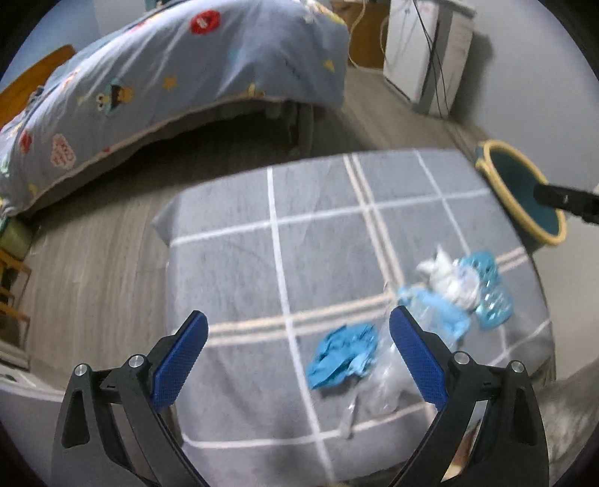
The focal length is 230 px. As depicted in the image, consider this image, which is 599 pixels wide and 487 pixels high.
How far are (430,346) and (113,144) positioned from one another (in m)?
0.848

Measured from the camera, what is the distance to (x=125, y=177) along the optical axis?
69.4cm

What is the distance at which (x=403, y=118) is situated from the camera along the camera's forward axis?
0.798 metres

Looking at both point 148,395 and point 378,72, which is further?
point 378,72

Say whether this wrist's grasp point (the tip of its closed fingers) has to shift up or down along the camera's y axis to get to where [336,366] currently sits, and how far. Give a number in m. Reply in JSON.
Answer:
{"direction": "down", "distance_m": 0.062}

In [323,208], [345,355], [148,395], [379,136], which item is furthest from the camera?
[379,136]

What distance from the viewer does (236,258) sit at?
0.853 ft

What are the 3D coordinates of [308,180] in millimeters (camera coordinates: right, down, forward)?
(13, -94, 313)

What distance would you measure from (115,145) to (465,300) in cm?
90.4

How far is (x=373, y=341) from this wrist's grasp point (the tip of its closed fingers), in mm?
98

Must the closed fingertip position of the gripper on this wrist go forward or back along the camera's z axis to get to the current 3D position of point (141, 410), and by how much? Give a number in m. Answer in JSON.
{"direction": "back", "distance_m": 0.090}

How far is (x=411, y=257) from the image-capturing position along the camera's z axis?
0.831 ft

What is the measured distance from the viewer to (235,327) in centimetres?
22.1

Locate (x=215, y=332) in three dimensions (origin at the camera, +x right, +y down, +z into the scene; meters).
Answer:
(-0.088, 0.089, 0.218)

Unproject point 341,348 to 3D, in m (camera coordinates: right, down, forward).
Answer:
(0.037, 0.088, 0.185)

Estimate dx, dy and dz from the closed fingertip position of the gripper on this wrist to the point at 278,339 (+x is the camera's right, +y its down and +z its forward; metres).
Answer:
(-0.021, 0.057, 0.086)

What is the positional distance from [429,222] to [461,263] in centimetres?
7.1

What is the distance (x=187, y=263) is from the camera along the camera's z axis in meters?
0.257

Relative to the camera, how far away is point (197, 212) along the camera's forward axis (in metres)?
0.293

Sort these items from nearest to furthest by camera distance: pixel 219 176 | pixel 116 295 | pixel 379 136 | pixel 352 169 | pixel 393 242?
pixel 393 242, pixel 352 169, pixel 116 295, pixel 219 176, pixel 379 136

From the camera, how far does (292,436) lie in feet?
0.542

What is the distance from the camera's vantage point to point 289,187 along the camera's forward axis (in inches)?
12.13

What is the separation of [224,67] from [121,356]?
2.466 feet

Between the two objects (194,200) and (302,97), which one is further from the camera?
(302,97)

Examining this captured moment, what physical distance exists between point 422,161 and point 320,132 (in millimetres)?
499

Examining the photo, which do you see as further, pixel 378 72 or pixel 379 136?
pixel 378 72

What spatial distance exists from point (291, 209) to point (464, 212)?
259 millimetres
